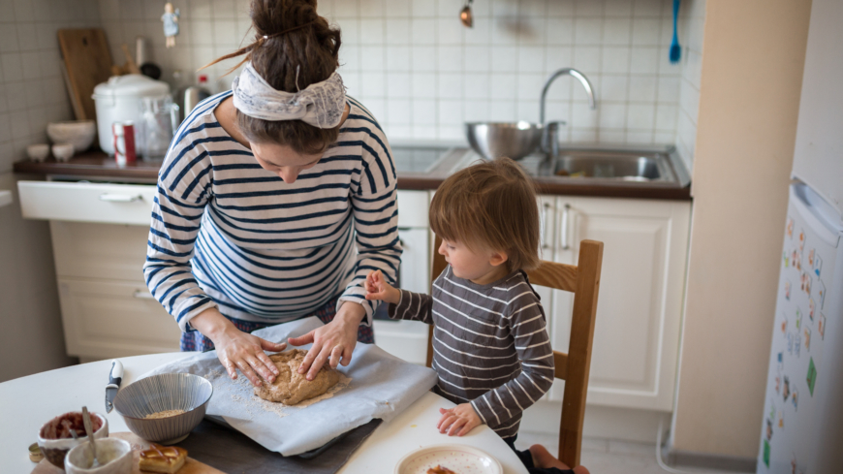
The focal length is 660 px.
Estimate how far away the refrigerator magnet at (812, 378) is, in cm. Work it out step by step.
Endpoints: (811, 357), (811, 395)
Real size ≈ 7.6 cm
Apparent size = 395 - 357 = 38 px
Distance = focal length × real size / apparent size = 660 × 7.6 / 38 = 132.0 cm
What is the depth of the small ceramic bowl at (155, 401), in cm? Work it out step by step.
Endpoints: (113, 401), (209, 401)
Real size ≈ 13.6 cm
Apparent size = 209 - 113 = 96 px
Distance = focal length × real size / apparent size = 660 × 13.6 / 96 = 93.5 cm
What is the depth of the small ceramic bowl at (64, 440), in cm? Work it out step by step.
Endpoints: (44, 458), (101, 415)
Real size ≈ 8.6 cm
Apparent size = √((101 - 44)² + (458 - 415)²) = 71 px
Distance = focal length × real size / apparent size = 660 × 8.6 / 71 = 79.9 cm
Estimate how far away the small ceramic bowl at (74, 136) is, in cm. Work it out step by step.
Endpoints: (47, 134), (96, 131)
Real size ≈ 18.3 cm
Apparent size = √((96 - 47)² + (134 - 131)²) = 49 px
Distance = focal length × real size / apparent size = 660 × 18.3 / 49 = 246.5 cm
